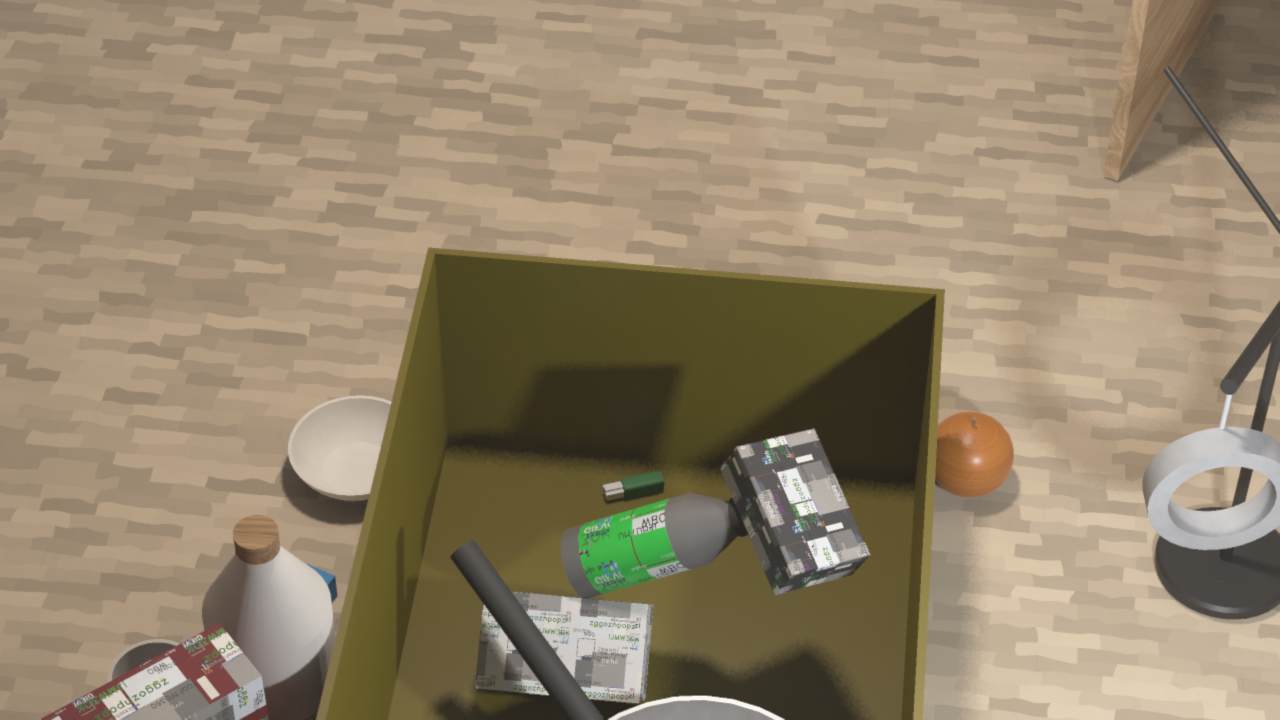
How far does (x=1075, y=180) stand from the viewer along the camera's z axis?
99.93 inches

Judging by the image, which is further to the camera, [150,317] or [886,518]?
[150,317]

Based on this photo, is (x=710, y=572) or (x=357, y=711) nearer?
(x=357, y=711)

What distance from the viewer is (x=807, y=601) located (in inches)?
86.39

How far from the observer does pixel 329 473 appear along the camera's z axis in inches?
89.92

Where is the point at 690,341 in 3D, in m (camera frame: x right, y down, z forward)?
(0.040, -0.015, 2.192)

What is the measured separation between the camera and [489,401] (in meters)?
2.269

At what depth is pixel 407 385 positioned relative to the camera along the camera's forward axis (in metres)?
2.074

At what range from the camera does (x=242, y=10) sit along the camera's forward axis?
8.866ft

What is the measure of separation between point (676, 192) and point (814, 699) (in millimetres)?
581

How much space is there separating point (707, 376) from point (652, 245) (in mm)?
286

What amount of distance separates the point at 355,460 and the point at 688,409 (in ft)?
0.921

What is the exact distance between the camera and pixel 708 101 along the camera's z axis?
2612mm

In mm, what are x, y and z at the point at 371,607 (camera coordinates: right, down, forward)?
(-192, 177, 1994)

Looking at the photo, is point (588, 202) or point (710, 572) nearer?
point (710, 572)

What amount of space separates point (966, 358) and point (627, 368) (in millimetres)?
331

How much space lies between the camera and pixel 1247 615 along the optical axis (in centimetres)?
218.1
